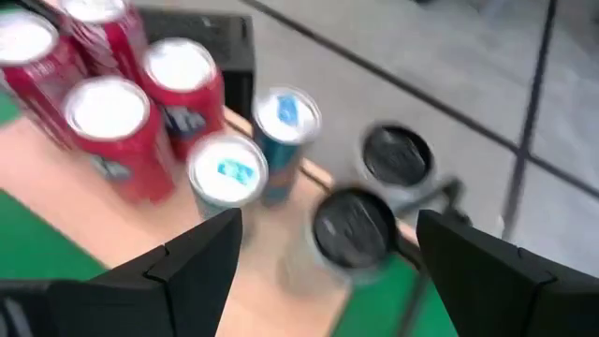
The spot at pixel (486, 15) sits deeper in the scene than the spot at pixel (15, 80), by 192cm.
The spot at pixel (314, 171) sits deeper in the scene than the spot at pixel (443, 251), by 29cm.
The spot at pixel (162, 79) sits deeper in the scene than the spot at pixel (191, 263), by 18cm.
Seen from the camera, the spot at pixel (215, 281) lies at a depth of 8cm.
